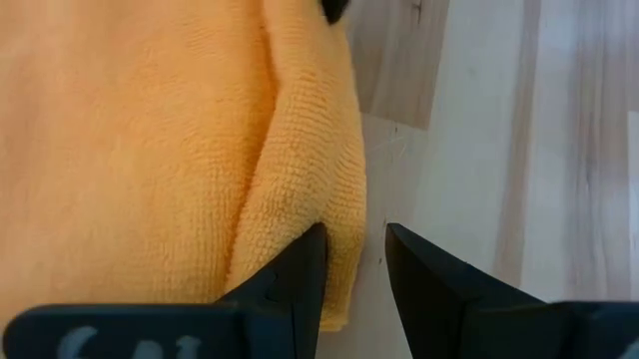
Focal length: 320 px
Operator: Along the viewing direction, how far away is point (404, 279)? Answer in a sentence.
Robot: It's about 0.086 metres away.
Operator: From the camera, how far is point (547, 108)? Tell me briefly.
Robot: 0.134 metres from the camera.
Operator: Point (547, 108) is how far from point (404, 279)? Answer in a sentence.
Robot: I'd say 0.104 metres.
